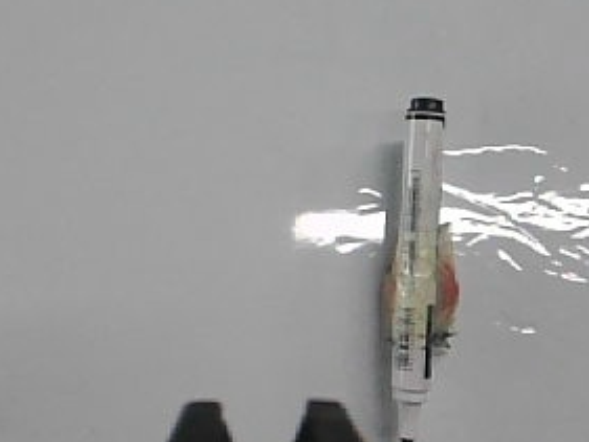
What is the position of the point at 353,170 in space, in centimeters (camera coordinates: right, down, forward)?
(2.4, -2.0, 41.8)

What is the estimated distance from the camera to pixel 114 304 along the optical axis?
16.12 inches

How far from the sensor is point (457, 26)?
42.5 centimetres

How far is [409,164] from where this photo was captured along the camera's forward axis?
402 millimetres

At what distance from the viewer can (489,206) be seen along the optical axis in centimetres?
42.0

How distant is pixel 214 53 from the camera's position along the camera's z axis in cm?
41.9

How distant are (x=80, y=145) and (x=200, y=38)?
6.5cm

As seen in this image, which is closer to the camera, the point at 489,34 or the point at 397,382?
the point at 397,382

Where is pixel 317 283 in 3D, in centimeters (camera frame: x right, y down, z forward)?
(0.9, 2.5, 41.5)

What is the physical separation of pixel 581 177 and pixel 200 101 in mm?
158

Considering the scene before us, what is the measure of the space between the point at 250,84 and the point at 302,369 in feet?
0.38

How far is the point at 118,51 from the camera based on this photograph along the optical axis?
16.41 inches

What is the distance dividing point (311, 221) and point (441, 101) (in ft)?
0.23

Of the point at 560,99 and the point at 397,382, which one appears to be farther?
the point at 560,99

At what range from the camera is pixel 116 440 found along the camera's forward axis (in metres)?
0.41

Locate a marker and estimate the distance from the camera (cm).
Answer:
(420, 273), 39.2 cm

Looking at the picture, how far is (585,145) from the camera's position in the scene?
0.42 m
